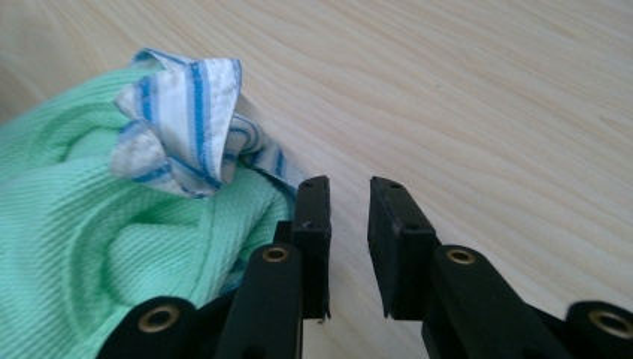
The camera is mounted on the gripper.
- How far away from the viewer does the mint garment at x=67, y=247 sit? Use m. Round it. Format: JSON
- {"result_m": 0.11}
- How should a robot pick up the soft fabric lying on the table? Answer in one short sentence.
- Pinch a raised fold gently between the jaws and lift slowly.
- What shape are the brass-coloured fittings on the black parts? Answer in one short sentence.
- They are round rings with a hole in the middle.
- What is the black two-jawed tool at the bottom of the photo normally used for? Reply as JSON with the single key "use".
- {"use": "gripping and picking up objects"}
